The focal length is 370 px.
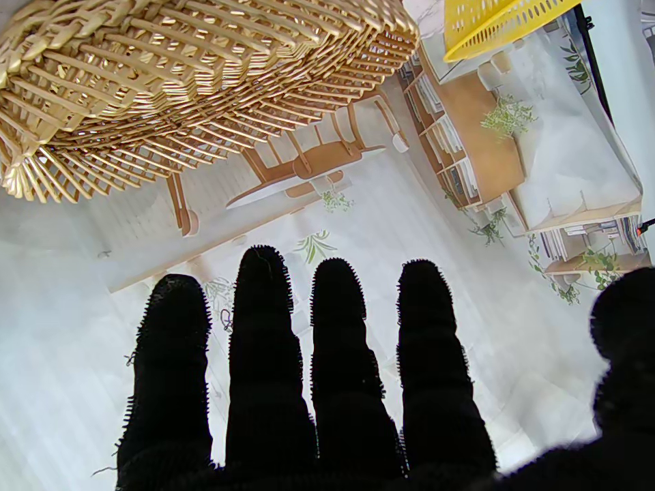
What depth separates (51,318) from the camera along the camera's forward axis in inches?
23.41

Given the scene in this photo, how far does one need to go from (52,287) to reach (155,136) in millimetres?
392

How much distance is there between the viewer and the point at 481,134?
1007mm

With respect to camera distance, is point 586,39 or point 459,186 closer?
point 459,186

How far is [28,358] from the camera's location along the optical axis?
0.578m

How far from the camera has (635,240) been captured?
3.880ft

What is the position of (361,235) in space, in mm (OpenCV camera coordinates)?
(73, -21, 789)

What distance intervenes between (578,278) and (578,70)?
0.661 metres

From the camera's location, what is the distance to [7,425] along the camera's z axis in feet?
1.838

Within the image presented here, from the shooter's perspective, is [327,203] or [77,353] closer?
[77,353]

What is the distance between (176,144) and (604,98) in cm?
143.0

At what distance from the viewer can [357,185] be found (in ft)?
2.707

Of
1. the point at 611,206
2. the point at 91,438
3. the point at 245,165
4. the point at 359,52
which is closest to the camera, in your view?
the point at 359,52

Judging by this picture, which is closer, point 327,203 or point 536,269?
point 327,203

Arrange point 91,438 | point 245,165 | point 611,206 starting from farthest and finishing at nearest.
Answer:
point 611,206 > point 245,165 > point 91,438

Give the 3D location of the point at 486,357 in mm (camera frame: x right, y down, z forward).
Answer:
(378, 267, 860)

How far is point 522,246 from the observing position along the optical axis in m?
1.050

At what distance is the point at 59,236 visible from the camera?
0.617 m

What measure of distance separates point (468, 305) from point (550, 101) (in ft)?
2.168

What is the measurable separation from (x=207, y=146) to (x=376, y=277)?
1.572 feet

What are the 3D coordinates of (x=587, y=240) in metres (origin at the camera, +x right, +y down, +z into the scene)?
(0.826, -0.016, 1.128)

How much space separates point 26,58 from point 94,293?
51.9 cm

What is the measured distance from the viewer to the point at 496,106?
3.307ft
